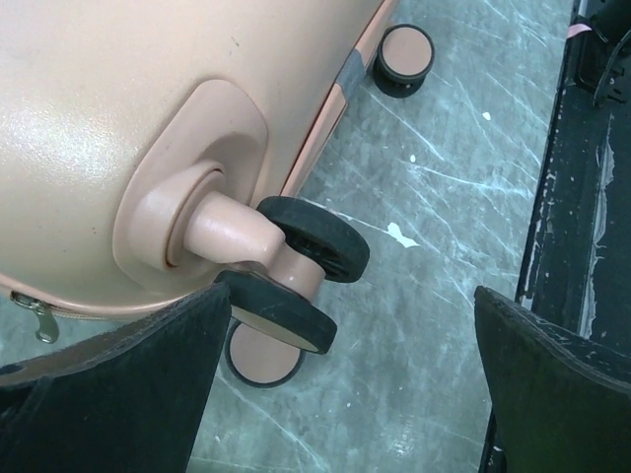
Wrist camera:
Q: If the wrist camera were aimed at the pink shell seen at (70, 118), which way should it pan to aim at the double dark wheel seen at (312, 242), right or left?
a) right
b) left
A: a) right
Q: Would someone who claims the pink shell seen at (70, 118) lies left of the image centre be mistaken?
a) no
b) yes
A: a) no
